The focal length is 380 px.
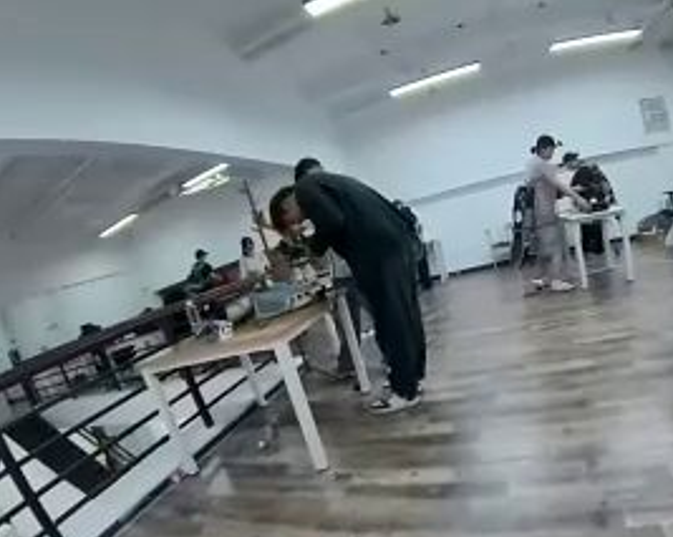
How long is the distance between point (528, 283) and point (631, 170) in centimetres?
298.7

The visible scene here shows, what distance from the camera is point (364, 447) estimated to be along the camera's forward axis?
1.82 meters

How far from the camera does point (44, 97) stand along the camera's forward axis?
1912 millimetres

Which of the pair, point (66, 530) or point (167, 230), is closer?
point (66, 530)

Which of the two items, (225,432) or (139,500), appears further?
(225,432)

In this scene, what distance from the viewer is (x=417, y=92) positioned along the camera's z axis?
6.28m

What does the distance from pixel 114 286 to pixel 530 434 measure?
257.93 inches

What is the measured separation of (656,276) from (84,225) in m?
8.05

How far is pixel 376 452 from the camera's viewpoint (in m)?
1.74

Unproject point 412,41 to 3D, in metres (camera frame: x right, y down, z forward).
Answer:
(0.982, -3.113, 4.955)

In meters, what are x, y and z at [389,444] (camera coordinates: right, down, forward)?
(0.270, 0.893, 1.784)

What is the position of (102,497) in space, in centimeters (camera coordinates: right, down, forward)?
(-141.4, 128.1, 177.9)

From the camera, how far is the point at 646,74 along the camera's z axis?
484.5 centimetres

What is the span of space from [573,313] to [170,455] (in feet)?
10.97

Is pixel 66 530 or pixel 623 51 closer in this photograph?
pixel 66 530

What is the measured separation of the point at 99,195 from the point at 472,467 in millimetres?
6737

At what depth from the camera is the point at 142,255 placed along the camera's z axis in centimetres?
621.4

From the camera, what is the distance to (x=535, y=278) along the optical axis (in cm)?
460.6

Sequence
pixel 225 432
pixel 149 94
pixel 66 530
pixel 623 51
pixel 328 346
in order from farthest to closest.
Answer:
pixel 623 51, pixel 328 346, pixel 149 94, pixel 225 432, pixel 66 530

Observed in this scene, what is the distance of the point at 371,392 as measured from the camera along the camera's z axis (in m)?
2.54

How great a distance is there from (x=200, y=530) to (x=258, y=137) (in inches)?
146.97

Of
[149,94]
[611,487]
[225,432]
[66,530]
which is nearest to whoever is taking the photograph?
[611,487]

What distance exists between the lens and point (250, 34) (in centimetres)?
382.1
